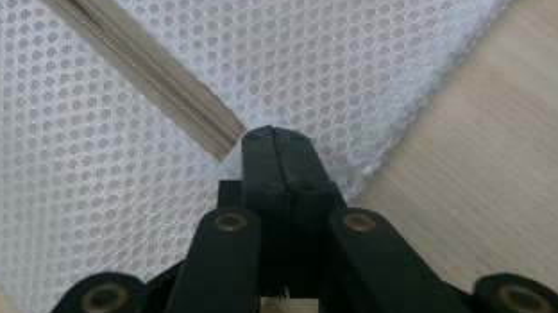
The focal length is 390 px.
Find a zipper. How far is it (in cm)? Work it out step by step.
Pixel: (104, 25)
Edge pixels: (91, 44), (122, 9)
Span in the image = √((122 − 91)² + (44 − 9)²) = 47 px
True span ≈ 1.5 cm
Distance from the camera = focal length × true span / span in the image = 390 × 1.5 / 47 = 12.4 cm
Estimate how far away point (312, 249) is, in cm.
7.4
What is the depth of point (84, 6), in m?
0.13
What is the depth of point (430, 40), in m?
0.11
